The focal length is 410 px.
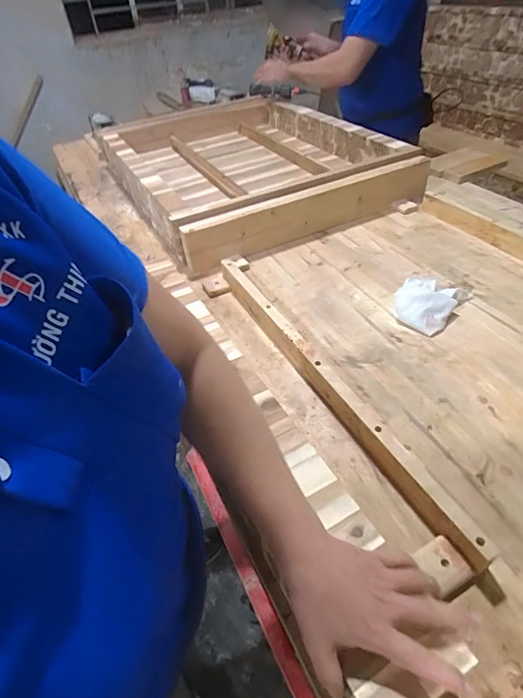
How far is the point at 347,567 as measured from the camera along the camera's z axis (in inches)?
14.10

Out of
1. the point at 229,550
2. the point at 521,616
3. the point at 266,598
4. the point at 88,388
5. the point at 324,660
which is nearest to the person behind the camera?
the point at 88,388

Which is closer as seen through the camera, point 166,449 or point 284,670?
point 166,449

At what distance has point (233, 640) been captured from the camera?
1.11m

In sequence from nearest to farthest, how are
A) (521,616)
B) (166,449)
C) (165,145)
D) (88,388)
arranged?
1. (88,388)
2. (166,449)
3. (521,616)
4. (165,145)

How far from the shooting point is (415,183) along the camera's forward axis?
3.545 feet

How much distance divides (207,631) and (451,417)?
3.086ft

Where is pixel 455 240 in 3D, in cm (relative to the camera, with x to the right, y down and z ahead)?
(45.8, -25.5, 97.7)

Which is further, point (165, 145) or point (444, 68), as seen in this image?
point (444, 68)

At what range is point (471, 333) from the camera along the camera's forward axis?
746 mm

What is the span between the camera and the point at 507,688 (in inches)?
15.38

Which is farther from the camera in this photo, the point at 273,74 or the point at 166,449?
the point at 273,74

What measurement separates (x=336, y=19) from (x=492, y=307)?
1.71 metres

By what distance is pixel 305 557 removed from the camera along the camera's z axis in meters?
0.34

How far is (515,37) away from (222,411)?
7.072 ft

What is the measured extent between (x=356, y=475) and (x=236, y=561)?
2.577 ft

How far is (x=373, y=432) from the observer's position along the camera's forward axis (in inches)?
21.99

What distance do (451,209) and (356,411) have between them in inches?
27.06

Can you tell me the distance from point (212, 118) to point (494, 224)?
110.8 centimetres

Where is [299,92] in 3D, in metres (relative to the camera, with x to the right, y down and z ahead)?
(0.156, -1.052, 1.702)

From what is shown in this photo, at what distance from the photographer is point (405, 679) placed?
0.33 m

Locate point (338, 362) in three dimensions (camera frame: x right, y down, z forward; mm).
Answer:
(134, 23, 719)

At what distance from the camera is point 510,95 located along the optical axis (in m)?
1.83
